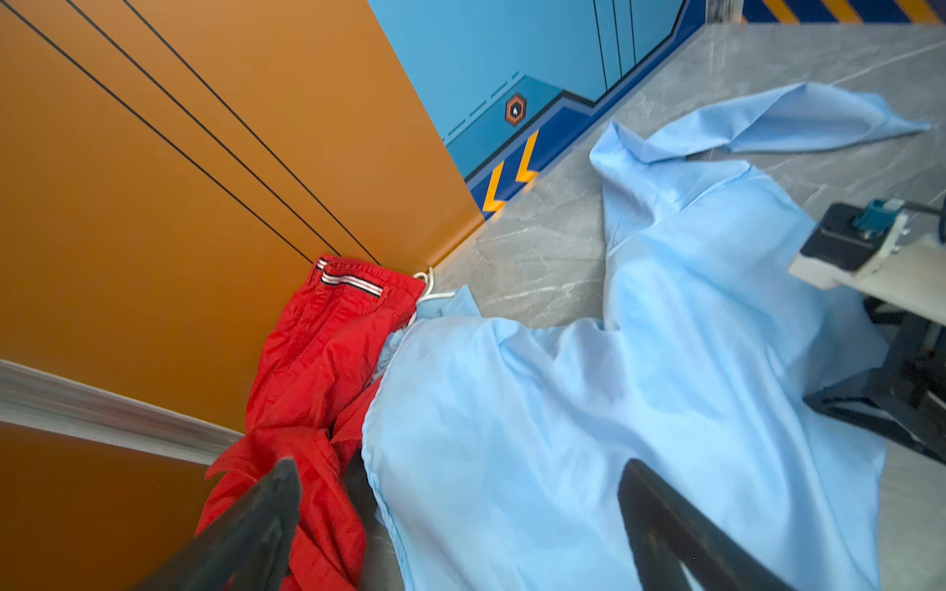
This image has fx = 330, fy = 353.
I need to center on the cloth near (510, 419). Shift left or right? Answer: Right.
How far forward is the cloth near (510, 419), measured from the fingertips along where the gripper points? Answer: 18.4 cm.
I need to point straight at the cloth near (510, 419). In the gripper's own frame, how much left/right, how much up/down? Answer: 4.9 cm right / 17.3 cm down.
